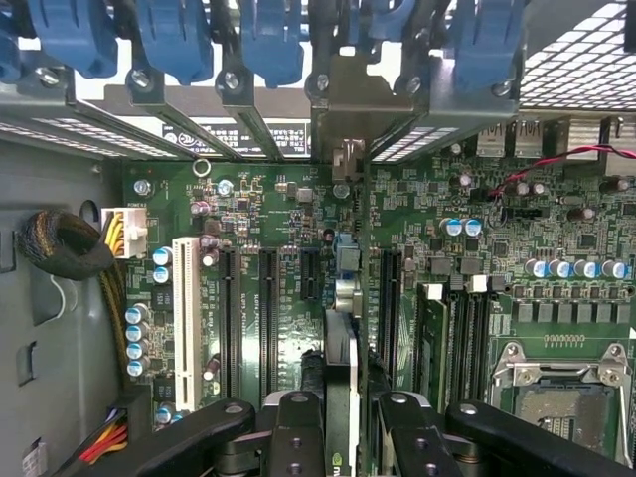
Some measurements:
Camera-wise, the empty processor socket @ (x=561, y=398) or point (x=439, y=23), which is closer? point (x=439, y=23)
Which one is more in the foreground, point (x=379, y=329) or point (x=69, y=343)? point (x=69, y=343)
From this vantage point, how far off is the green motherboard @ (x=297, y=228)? about 7.8 inches
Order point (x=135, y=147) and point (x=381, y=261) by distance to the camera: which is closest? point (x=135, y=147)
